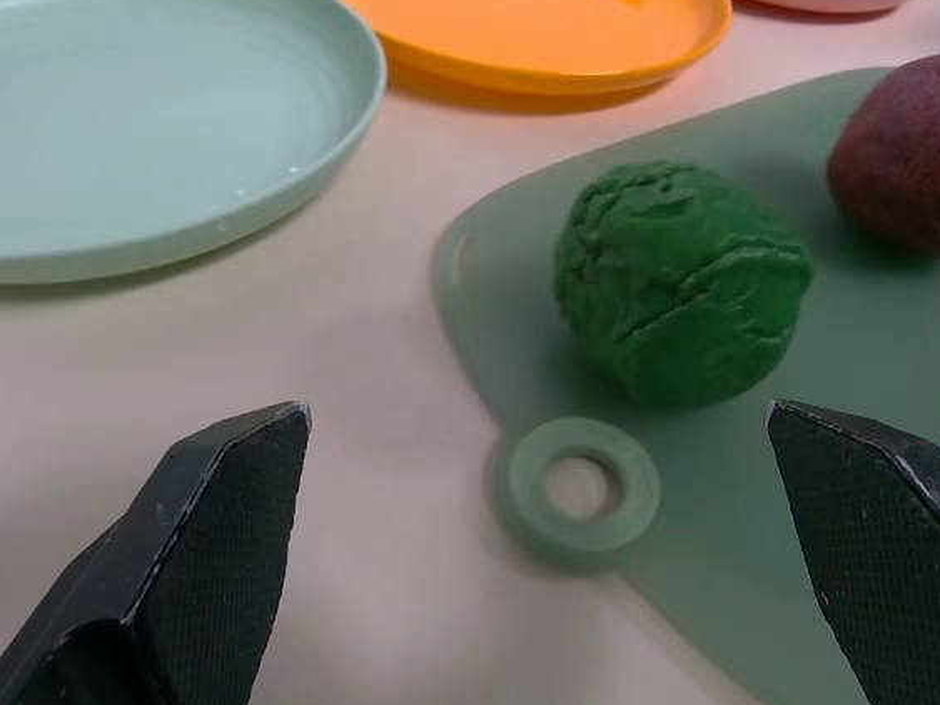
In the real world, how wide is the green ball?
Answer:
approximately 6.0 centimeters
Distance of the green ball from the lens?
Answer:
approximately 13.5 centimeters
